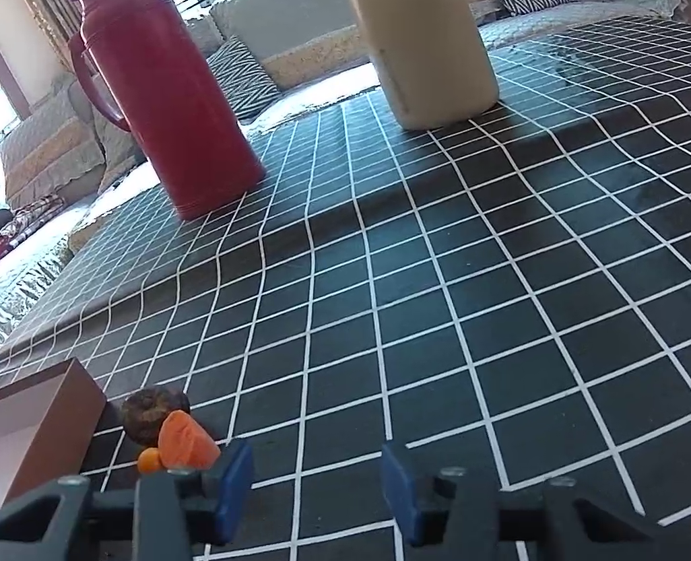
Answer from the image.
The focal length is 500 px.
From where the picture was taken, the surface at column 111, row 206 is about 152.6 cm away.
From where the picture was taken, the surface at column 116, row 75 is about 55.2 cm away.
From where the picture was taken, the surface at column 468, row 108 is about 51.9 cm away.
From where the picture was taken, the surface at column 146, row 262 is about 55.6 cm away.
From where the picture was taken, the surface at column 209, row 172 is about 61.5 cm away.
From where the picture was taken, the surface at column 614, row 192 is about 32.8 cm away.
